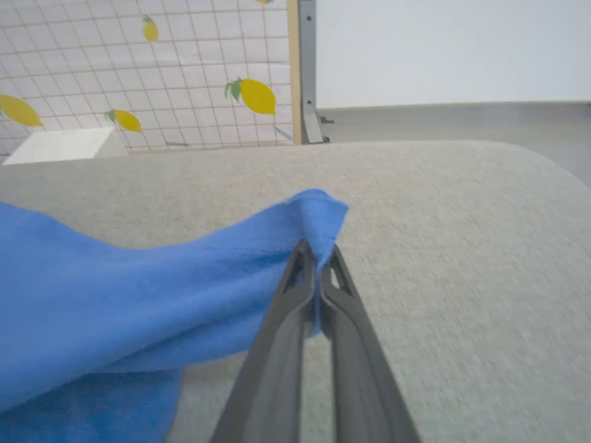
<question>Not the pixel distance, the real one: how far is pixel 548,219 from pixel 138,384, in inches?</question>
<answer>12.1</answer>
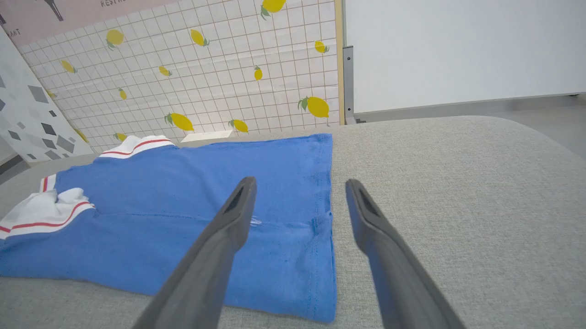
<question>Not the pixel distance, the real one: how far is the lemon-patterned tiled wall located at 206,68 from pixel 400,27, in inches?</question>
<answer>29.7</answer>
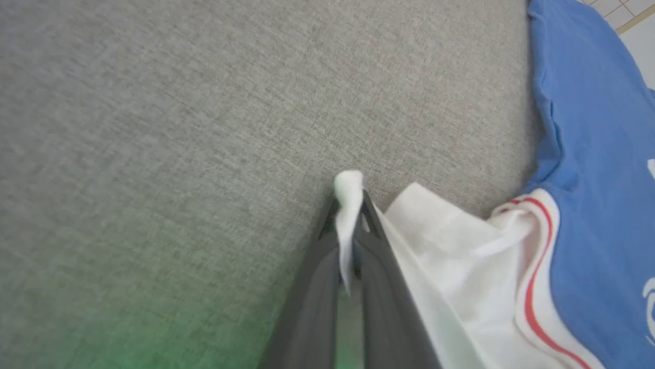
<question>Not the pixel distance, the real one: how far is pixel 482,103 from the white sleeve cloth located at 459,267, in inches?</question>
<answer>3.1</answer>
